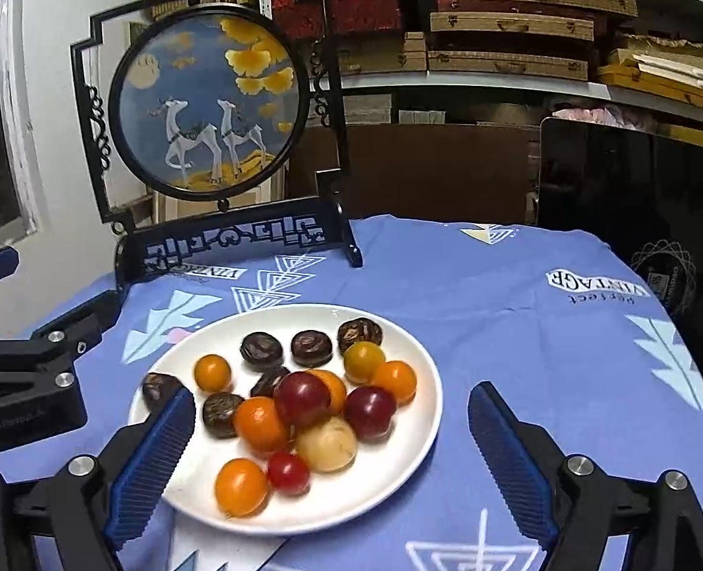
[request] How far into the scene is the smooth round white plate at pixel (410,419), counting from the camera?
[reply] 0.278 m.
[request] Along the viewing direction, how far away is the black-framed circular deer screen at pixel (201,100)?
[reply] 0.475 m.
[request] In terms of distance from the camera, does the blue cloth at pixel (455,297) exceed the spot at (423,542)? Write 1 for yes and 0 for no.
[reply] 1
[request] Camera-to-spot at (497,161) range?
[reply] 1.095 m.
